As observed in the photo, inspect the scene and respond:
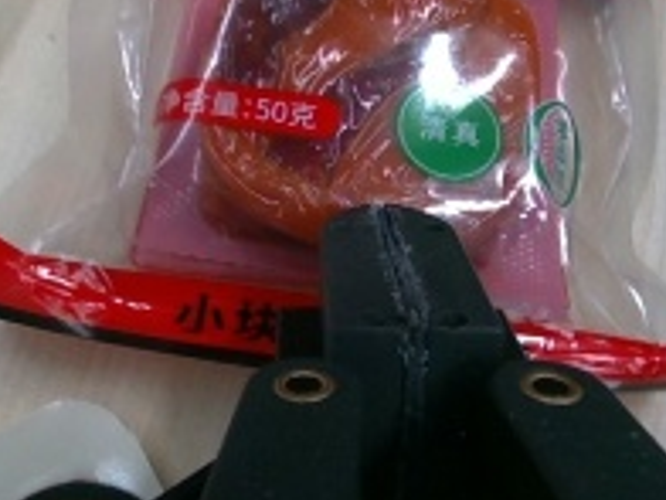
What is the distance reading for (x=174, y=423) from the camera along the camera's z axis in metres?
0.113

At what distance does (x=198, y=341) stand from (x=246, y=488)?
5.4 cm

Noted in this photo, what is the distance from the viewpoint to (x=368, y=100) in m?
0.112

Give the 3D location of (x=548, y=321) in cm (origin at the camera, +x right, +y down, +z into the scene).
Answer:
(2.9, 1.0, 10.1)

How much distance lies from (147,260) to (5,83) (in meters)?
0.051

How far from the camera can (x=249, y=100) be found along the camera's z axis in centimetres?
10.8

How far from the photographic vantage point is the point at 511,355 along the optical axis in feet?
0.238

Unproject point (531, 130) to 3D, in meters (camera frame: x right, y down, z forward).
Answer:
(0.031, -0.019, 0.116)

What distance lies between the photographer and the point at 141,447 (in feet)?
0.358

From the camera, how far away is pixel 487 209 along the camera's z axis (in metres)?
0.108

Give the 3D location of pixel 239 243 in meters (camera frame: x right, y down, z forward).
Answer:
(-0.014, -0.001, 0.110)

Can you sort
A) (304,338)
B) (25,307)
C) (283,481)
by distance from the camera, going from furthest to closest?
(25,307), (304,338), (283,481)

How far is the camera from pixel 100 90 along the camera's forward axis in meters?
0.134

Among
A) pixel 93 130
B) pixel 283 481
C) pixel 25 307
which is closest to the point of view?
pixel 283 481

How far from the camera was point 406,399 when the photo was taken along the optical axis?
0.072 metres

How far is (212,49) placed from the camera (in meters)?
0.114

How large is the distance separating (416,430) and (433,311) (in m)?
0.012

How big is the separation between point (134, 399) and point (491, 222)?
0.060 metres

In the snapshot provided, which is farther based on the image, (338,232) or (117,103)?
(117,103)

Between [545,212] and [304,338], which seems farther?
[545,212]

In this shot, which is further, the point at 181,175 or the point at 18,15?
the point at 18,15

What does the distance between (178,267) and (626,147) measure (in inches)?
3.56
